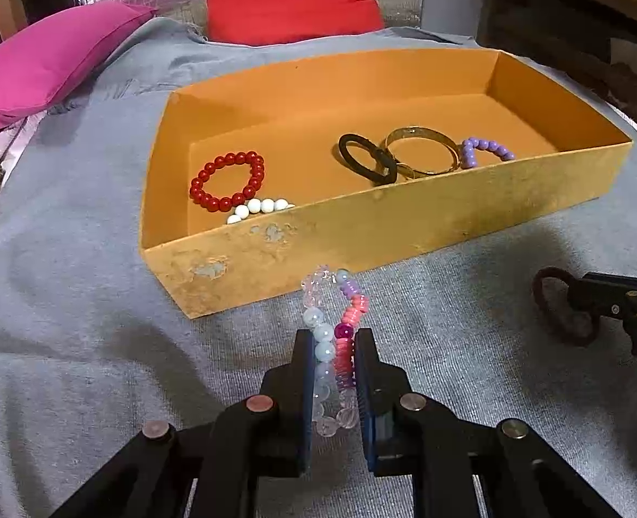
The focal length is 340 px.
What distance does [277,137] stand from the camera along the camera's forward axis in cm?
29.0

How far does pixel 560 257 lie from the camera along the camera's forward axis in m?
0.186

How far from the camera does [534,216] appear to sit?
0.674 feet

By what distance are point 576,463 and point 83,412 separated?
275 mm

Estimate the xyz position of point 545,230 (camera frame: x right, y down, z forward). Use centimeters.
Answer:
(16.4, -2.0, 20.2)

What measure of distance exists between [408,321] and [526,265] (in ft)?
0.300

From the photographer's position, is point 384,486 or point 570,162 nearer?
point 384,486

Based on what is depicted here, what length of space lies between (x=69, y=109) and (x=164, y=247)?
464 mm

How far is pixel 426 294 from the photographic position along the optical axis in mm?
180

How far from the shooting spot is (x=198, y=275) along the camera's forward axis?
0.515 ft

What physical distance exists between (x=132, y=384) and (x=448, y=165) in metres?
0.267

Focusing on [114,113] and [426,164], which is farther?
[114,113]

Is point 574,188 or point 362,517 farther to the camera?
point 574,188

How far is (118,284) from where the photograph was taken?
0.205 m

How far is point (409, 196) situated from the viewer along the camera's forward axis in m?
0.155

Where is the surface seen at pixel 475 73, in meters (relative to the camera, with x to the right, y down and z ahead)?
(0.182, -0.215, 0.315)

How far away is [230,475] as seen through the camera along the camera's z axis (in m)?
0.054

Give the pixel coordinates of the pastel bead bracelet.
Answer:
(336,315)
